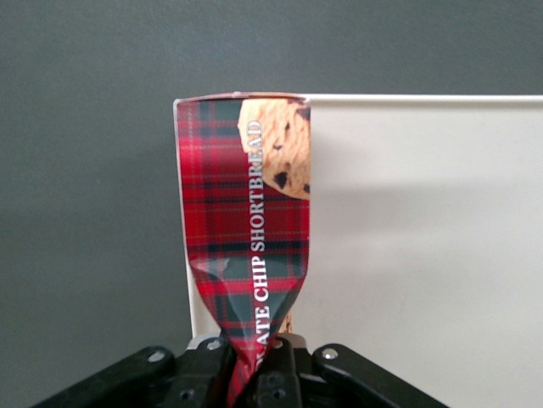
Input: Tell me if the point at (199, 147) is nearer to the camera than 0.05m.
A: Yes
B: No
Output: B
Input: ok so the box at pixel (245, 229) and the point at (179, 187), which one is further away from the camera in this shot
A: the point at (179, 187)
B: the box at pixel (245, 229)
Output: A
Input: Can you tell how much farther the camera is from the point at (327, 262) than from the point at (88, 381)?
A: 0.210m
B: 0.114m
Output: B
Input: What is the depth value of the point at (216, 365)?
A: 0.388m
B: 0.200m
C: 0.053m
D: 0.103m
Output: D
